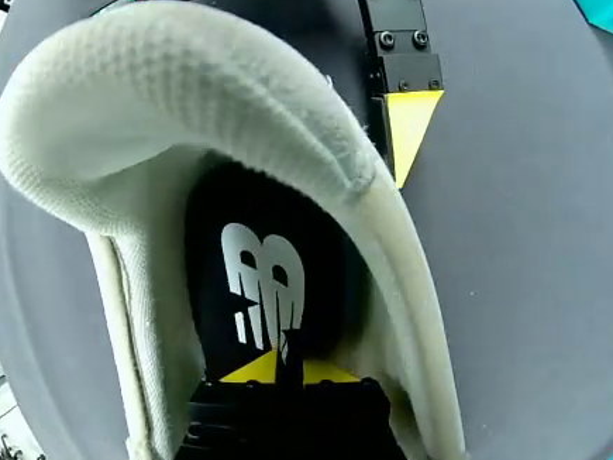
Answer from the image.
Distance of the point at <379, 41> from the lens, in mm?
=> 81
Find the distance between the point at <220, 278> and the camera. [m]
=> 0.121
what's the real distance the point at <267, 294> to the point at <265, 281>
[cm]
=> 0.5
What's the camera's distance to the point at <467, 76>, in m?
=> 0.119
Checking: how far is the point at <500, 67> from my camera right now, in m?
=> 0.115
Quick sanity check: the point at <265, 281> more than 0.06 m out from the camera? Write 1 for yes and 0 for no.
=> 1
